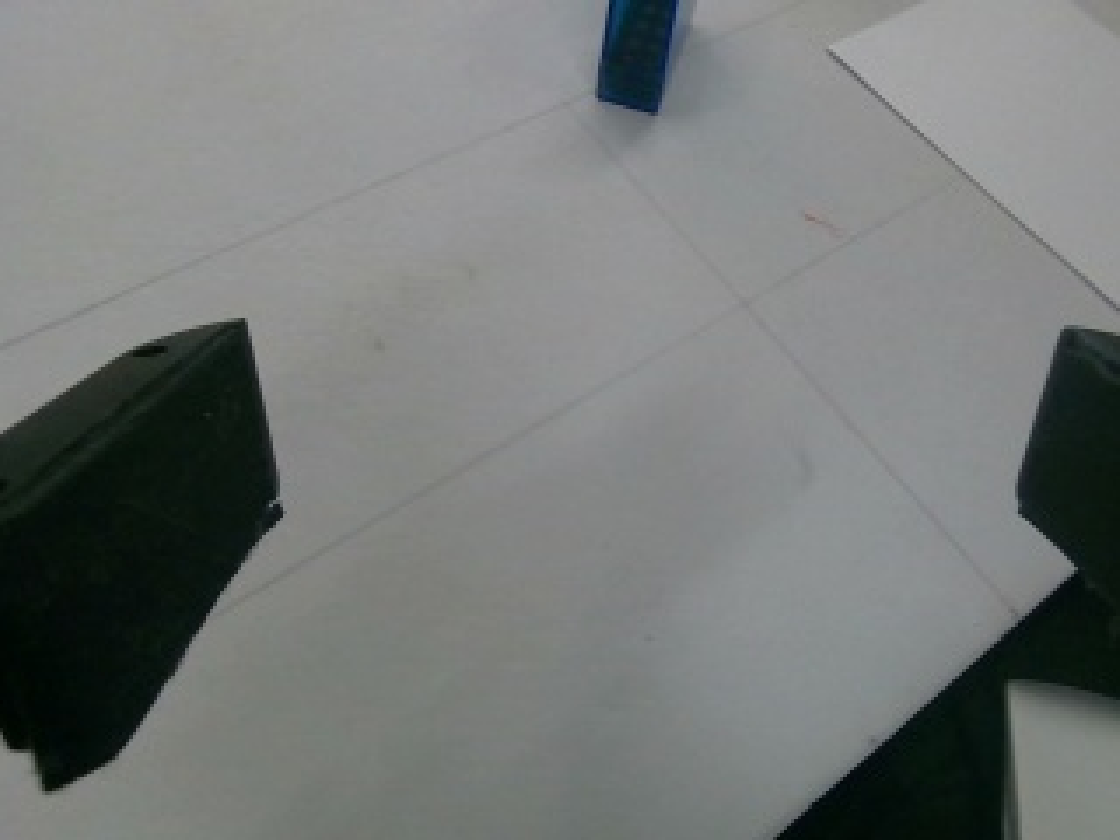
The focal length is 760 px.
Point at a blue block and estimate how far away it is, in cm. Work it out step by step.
Pixel: (642, 50)
Opposite edges: (602, 40), (674, 58)
Size in the image = √((674 - 602)² + (58 - 40)²) = 74 px
True size ≈ 2.2 cm
Distance from the camera = focal length · true size / size in the image = 760 · 2.2 / 74 = 22.6 cm
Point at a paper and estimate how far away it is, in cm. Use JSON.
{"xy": [1086, 148], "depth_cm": 25.8}
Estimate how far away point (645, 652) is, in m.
0.17
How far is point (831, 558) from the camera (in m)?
0.19
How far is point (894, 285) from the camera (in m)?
0.23
